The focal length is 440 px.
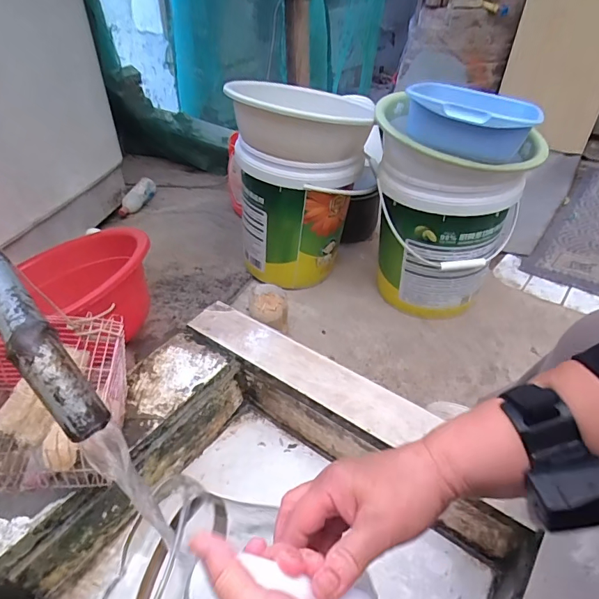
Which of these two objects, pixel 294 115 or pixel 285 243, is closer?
pixel 294 115

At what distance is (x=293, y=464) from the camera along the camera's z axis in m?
0.804

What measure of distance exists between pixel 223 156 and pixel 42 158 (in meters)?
0.640

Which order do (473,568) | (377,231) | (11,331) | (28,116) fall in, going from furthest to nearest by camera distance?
(377,231) > (28,116) > (473,568) > (11,331)

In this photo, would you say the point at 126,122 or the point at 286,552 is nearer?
the point at 286,552

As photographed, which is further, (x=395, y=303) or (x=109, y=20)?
(x=109, y=20)

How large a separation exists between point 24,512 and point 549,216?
1.752 meters

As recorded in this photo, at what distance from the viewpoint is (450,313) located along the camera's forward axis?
1.081 m

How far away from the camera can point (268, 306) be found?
99.8cm

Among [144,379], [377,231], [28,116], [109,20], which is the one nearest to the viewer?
[144,379]

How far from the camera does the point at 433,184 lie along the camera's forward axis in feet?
2.824

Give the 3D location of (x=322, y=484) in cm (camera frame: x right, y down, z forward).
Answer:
(1.6, 12.8, 30.2)

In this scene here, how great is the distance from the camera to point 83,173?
125.9 centimetres

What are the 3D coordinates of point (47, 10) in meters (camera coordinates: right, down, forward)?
(-0.596, -0.684, 1.034)

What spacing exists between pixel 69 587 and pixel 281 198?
80.4 centimetres

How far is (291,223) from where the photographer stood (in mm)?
1054

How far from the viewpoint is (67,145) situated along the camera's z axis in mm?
1191

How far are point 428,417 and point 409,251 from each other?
405 mm

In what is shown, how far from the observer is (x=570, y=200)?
1590 millimetres

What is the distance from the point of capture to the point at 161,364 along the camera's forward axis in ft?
2.755

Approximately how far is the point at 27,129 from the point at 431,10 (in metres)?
1.559

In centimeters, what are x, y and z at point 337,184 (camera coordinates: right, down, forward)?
(8.4, -25.5, 97.0)

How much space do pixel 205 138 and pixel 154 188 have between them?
25.9 cm
